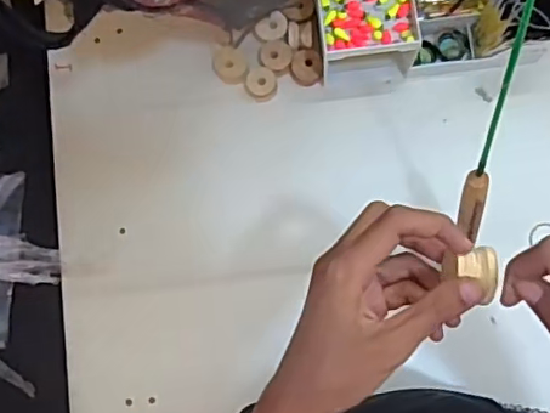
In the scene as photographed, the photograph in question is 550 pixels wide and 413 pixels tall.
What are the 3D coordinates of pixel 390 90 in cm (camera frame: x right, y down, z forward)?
(12.0, -12.1, 70.7)

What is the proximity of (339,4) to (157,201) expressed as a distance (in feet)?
0.876

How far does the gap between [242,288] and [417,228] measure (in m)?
0.364

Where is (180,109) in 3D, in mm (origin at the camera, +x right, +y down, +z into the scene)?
(-98, -100, 715)

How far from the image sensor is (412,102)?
27.73 inches

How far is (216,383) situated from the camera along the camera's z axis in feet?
2.251

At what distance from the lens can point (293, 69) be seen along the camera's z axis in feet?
2.307

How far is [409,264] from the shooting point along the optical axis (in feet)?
1.362

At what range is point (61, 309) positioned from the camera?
0.692 meters

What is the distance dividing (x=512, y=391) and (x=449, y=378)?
61 mm

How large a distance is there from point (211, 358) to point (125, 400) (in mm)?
91

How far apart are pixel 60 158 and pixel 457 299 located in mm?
492

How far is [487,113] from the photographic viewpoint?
694mm

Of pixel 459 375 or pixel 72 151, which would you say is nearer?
pixel 459 375

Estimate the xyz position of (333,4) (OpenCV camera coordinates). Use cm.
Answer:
(5.5, -18.9, 64.0)

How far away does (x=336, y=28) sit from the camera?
635 mm

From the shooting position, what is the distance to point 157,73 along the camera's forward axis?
28.50 inches

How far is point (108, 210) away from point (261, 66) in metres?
0.216

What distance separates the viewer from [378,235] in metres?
0.369

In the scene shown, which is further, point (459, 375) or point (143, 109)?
point (143, 109)
